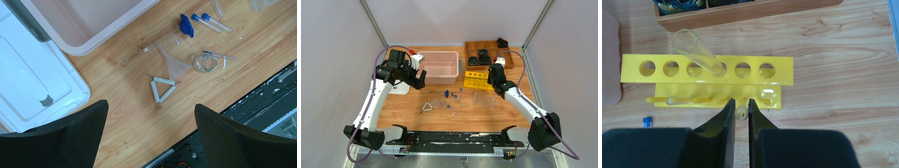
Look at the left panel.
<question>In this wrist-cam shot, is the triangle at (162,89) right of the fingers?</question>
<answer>Yes.</answer>
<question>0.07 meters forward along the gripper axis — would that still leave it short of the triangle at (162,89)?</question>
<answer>Yes.</answer>
